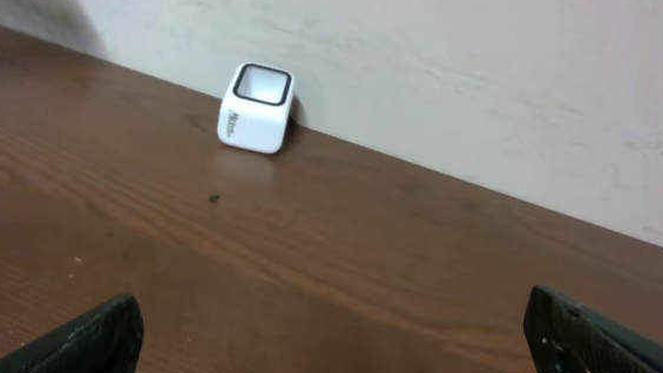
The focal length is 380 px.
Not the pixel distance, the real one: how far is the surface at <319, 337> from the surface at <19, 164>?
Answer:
343 millimeters
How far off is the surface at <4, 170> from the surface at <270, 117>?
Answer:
278 millimeters
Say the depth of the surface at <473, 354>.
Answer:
314 millimeters
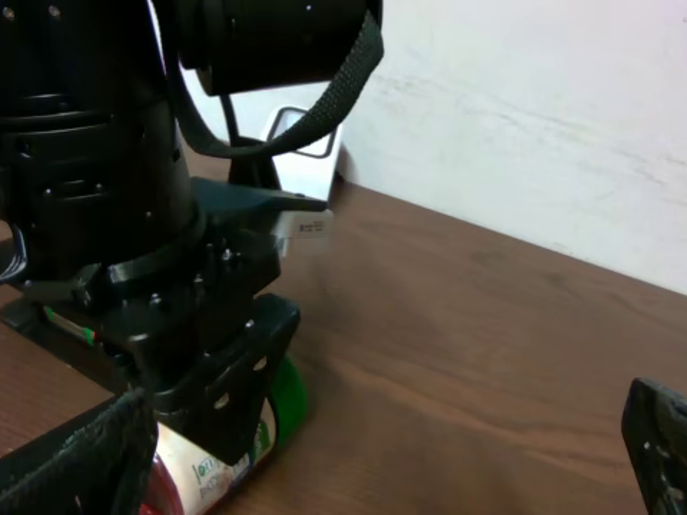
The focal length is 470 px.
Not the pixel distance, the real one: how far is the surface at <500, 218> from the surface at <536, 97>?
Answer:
151 millimeters
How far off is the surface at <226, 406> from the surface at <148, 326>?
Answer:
52 millimeters
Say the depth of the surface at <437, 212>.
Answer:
601 millimeters
